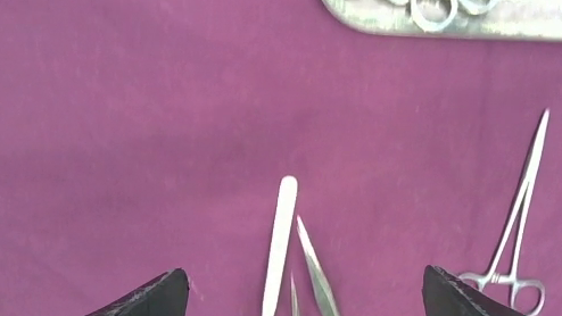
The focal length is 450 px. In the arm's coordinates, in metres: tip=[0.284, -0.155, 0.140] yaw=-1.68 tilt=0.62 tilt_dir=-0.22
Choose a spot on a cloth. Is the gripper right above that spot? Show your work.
Cloth: pixel (157, 71)
Spot straight below the gripper: (297, 195)
Error right in the picture ≈ -0.077 m
Error up in the picture ≈ 0.072 m
Picture right, in the arm's axes = (cos(yaw), sin(yaw)) = (cos(-1.68), sin(-1.68)) = (-0.109, -0.994)
Picture up, in the arm's axes = (-sin(yaw), cos(yaw)) = (0.994, -0.109)
Move = error right × picture right + error up × picture up = -0.077 × (-0.109, -0.994) + 0.072 × (0.994, -0.109) = (0.080, 0.069) m
Goal = tip + move = (0.284, -0.155) + (0.080, 0.069) = (0.364, -0.086) m
Distance to move = √(0.080² + 0.069²) = 0.106 m
Lined up (within 0.02 m)? 0.106 ≥ 0.02, so no
